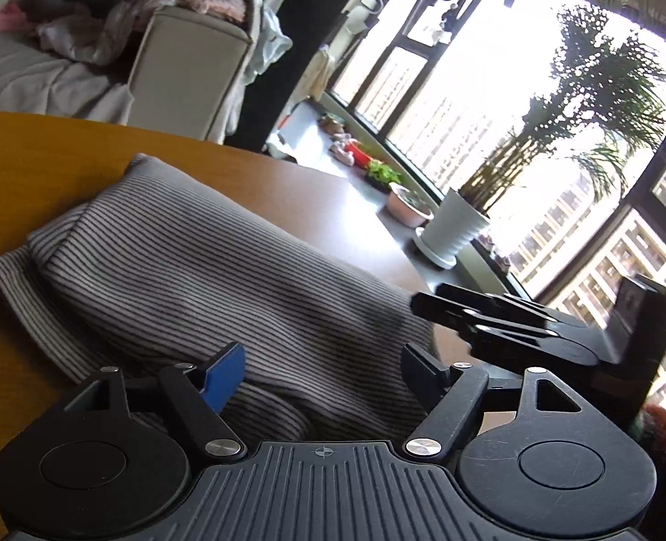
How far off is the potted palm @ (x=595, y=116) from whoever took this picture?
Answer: About 1281 mm.
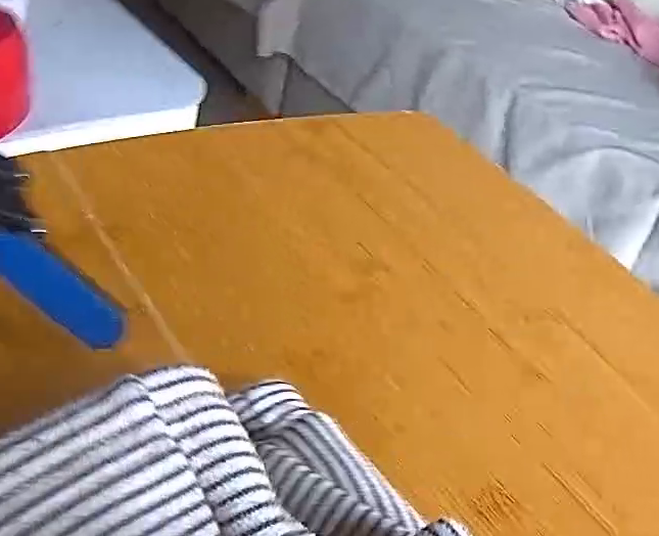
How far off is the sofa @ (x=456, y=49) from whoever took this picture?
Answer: About 1100 mm.
